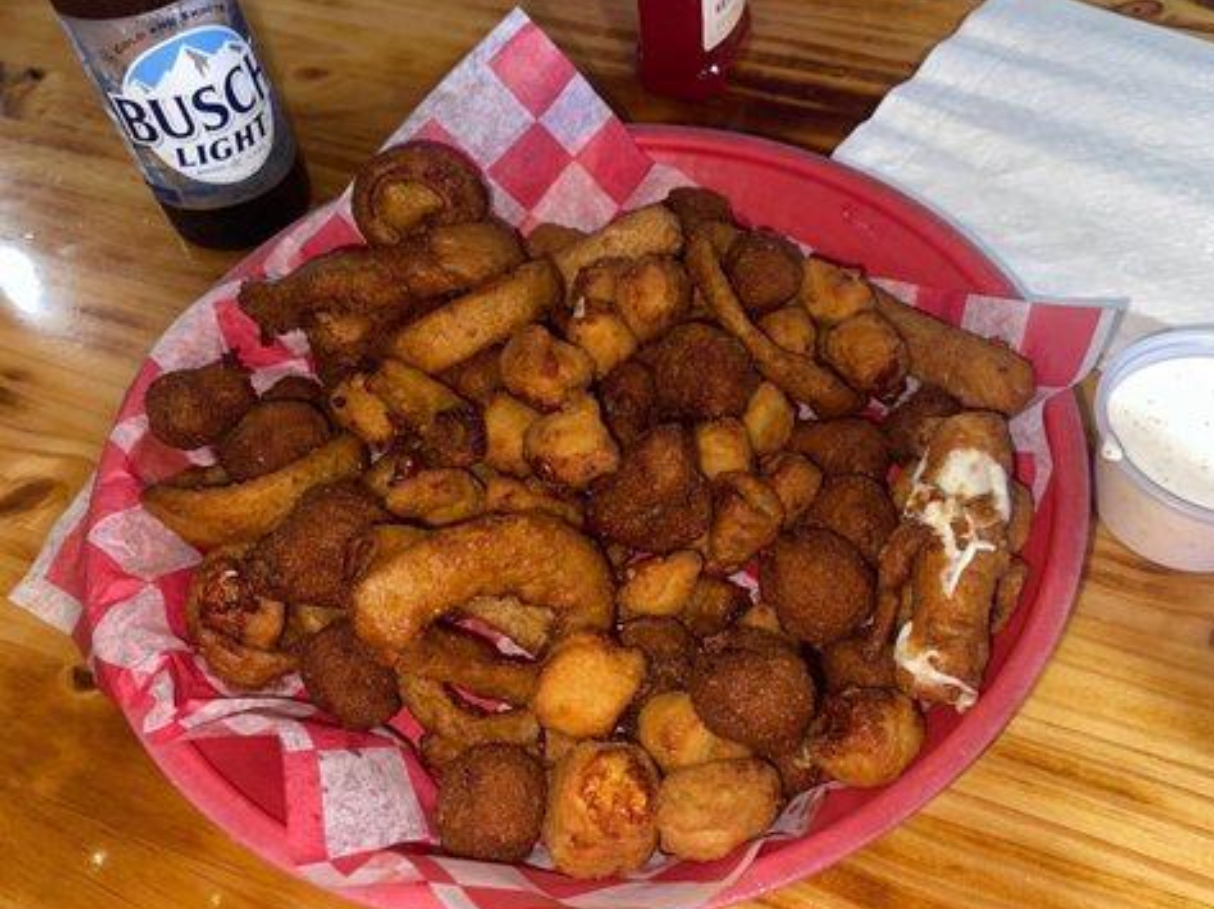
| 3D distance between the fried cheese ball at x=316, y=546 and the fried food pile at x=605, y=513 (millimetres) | 79 |
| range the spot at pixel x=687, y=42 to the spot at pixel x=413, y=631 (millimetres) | 275 |
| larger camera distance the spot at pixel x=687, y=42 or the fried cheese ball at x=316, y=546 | spot at pixel x=687, y=42 |
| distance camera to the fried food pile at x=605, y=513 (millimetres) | 500 |
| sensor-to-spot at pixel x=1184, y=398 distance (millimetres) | 534 |
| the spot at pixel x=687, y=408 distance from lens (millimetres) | 522 |
